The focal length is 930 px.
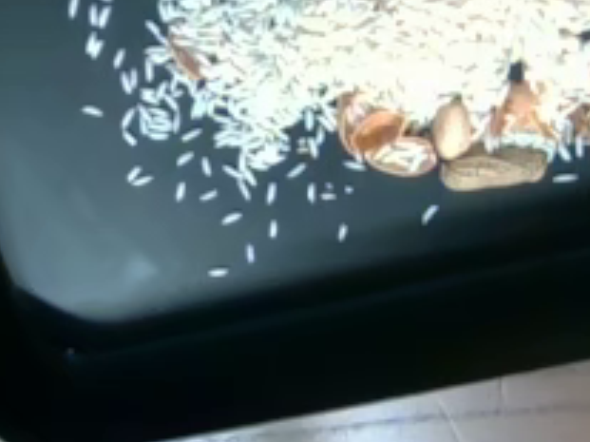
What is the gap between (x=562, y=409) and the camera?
1.048 ft

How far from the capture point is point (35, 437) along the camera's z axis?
0.902 ft

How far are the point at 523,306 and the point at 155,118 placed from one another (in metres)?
0.123

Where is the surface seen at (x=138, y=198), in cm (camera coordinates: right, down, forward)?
(-4.8, -0.7, 27.9)

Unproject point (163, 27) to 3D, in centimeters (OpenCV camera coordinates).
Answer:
(-3.7, -5.4, 25.8)

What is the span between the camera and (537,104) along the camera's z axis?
26.7cm

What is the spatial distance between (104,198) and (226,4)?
70 mm

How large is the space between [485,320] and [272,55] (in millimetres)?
102

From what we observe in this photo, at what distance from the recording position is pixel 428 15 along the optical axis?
0.252 meters

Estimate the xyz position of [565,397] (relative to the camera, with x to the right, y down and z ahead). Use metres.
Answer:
(0.085, 0.057, 0.317)

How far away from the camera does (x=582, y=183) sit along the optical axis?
0.283m

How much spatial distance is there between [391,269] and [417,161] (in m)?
0.037

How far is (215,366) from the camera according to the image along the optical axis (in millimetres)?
296

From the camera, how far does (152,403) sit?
290mm

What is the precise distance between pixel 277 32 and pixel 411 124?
4.6 cm

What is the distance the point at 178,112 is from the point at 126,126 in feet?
0.052

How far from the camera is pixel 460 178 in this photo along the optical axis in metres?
0.278

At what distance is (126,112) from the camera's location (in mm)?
268
